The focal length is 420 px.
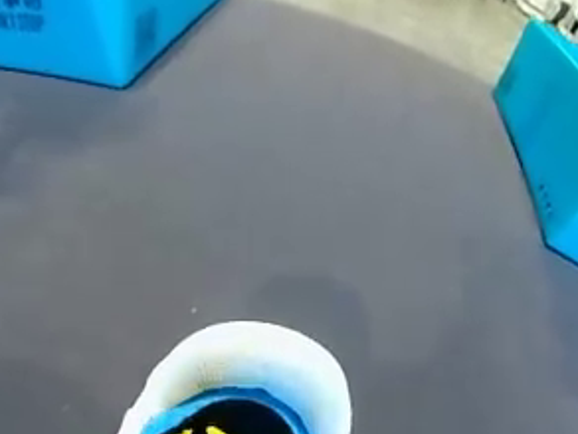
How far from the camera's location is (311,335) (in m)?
0.222

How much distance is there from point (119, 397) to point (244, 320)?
0.254 ft

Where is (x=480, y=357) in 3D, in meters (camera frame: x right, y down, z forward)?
(0.131, 0.086, 0.245)

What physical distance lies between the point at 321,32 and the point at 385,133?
0.209 m

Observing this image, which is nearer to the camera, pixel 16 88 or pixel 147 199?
pixel 147 199

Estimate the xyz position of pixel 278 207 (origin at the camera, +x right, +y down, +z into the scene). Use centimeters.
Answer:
(-0.7, -0.7, 27.8)

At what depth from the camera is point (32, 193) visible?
23.3cm

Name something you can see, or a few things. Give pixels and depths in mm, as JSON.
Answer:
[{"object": "table", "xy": [133, 185], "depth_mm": 258}]

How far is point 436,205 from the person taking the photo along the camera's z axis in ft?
1.084

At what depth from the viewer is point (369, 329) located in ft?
0.771

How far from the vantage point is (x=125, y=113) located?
305 mm

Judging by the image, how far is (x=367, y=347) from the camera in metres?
0.227

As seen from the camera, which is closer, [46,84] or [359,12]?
[46,84]

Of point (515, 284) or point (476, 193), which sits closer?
point (515, 284)

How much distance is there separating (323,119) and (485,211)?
166mm

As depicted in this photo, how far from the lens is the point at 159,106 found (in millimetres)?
320

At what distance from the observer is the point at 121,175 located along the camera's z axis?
26.2cm

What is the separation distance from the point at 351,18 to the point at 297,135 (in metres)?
0.348
